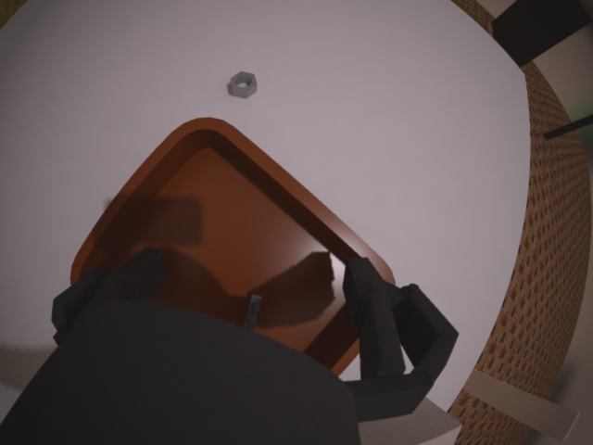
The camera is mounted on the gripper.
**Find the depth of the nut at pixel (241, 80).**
about 14.0 cm

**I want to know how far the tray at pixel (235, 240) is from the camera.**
about 13.2 cm

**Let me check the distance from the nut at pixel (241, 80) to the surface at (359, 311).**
about 15.2 cm

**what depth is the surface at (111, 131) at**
about 12.5 cm

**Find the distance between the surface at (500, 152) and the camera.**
about 18.6 cm

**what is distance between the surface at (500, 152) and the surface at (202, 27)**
about 30.8 cm

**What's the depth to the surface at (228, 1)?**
about 14.9 cm

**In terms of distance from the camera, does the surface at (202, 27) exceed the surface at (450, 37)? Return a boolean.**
false

